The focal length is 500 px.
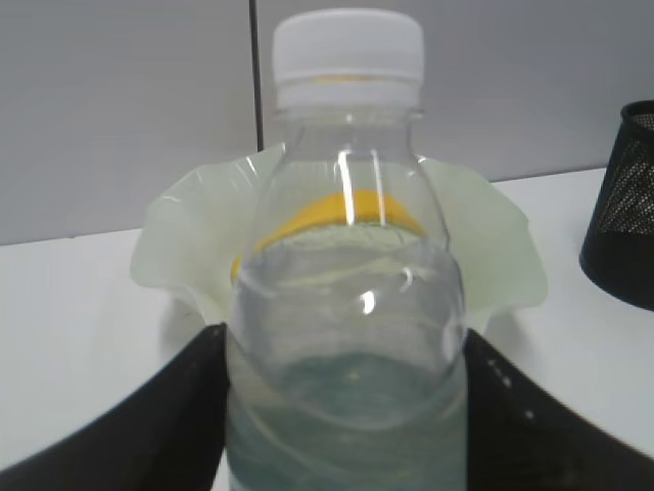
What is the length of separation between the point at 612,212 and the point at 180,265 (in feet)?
0.82

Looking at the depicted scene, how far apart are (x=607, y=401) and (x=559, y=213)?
0.611ft

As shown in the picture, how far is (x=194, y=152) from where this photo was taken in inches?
13.72

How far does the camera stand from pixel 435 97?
1.264 feet

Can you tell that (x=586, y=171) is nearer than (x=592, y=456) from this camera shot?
No

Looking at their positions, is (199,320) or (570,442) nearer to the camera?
(570,442)

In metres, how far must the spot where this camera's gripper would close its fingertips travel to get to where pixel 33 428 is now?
0.18

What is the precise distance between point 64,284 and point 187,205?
0.09 meters

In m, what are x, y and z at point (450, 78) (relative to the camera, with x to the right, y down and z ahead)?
(0.092, -0.112, 0.380)

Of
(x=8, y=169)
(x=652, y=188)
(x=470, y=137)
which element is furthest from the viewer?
(x=470, y=137)

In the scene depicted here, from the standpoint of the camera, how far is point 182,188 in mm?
300

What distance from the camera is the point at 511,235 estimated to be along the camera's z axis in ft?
0.89

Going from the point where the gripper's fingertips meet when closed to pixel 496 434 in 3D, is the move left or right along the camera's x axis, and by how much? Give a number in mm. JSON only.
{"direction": "right", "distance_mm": 26}

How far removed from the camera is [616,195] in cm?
29.6

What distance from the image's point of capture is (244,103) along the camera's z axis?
1.119 feet

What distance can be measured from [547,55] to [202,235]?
0.30 meters

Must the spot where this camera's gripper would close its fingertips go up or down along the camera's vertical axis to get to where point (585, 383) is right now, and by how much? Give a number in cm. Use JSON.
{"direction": "down", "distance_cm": 4.1}

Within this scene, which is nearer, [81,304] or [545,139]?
[81,304]

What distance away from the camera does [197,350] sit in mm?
103

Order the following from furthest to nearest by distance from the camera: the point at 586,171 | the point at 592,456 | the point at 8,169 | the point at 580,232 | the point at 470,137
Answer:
1. the point at 586,171
2. the point at 470,137
3. the point at 580,232
4. the point at 8,169
5. the point at 592,456

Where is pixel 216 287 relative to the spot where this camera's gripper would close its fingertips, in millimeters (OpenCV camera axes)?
(-62, -3, 147)

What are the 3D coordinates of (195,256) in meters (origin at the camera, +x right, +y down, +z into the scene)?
(-0.072, 0.016, 0.277)

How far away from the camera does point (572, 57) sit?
40.2 centimetres

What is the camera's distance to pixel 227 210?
1.039 ft

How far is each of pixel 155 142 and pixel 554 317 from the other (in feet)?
0.89

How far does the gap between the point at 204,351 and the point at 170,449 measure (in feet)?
0.08

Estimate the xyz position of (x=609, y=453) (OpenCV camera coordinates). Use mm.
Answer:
(39, 31, 69)
